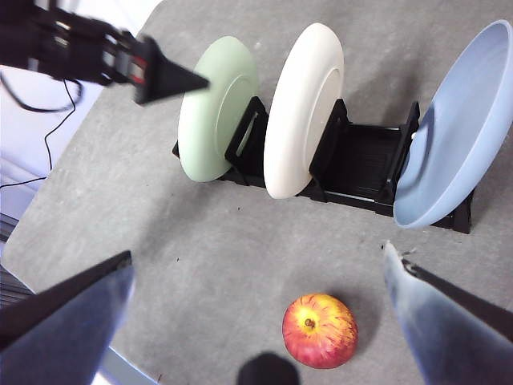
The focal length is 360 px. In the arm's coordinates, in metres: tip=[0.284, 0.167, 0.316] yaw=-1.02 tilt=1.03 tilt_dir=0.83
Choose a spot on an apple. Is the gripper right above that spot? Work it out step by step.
Apple: at (319, 330)
Spot straight below the gripper: (389, 374)
Offset right in the picture ≈ -0.049 m
Offset up in the picture ≈ 0.033 m
Picture right, in the arm's axes = (cos(yaw), sin(yaw)) = (cos(-1.02), sin(-1.02)) = (0.523, -0.852)
Picture up, in the arm's axes = (-sin(yaw), cos(yaw)) = (0.852, 0.523)
Move = offset right × picture right + offset up × picture up = -0.049 × (0.523, -0.852) + 0.033 × (0.852, 0.523) = (0.002, 0.059) m
New position = tip + move = (0.284, 0.167) + (0.002, 0.059) = (0.286, 0.226) m
Length of the move = √(0.002² + 0.059²) = 0.059 m
Lined up (within 0.02 m)? 0.059 ≥ 0.02, so no
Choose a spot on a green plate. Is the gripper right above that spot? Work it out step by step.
Green plate: at (211, 112)
Spot straight below the gripper: (389, 374)
Offset right in the picture ≈ -0.129 m
Offset up in the picture ≈ 0.265 m
Picture right, in the arm's axes = (cos(yaw), sin(yaw)) = (cos(-1.02), sin(-1.02)) = (0.523, -0.852)
Picture up, in the arm's axes = (-sin(yaw), cos(yaw)) = (0.852, 0.523)
Move = offset right × picture right + offset up × picture up = -0.129 × (0.523, -0.852) + 0.265 × (0.852, 0.523) = (0.158, 0.249) m
New position = tip + move = (0.284, 0.167) + (0.158, 0.249) = (0.442, 0.416) m
Length of the move = √(0.158² + 0.249²) = 0.295 m
Lined up (within 0.02 m)? 0.295 ≥ 0.02, so no
